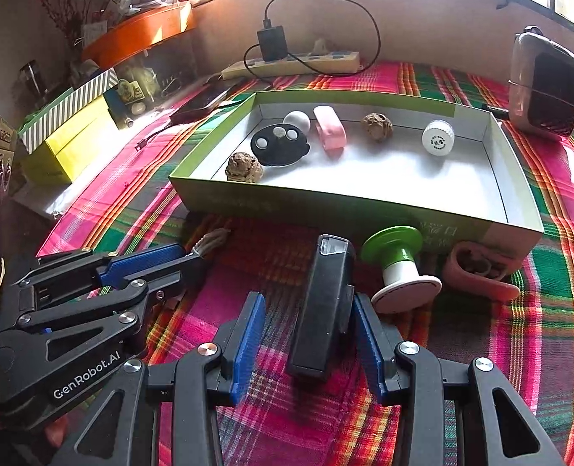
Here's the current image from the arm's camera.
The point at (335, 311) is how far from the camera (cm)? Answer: 10.0 cm
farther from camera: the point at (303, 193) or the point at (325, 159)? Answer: the point at (325, 159)
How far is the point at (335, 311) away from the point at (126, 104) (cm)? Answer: 64.9 cm
